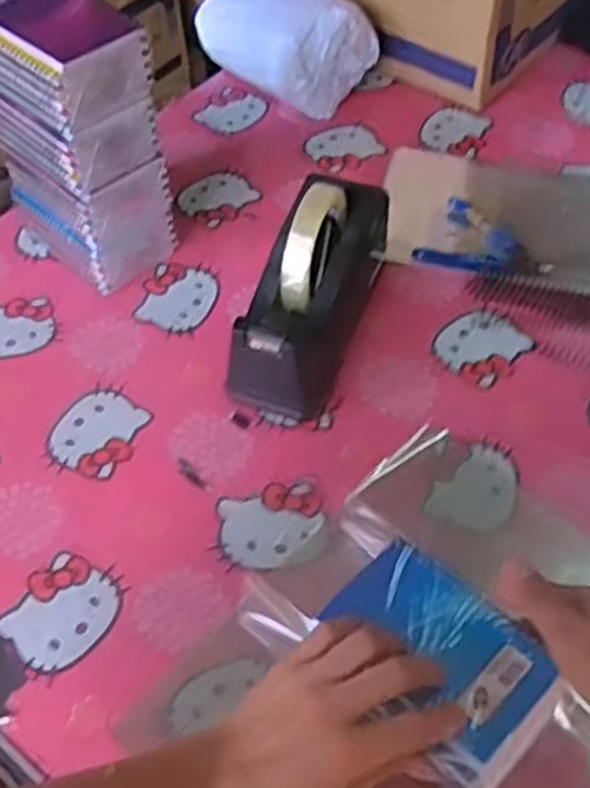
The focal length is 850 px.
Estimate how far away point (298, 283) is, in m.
0.661
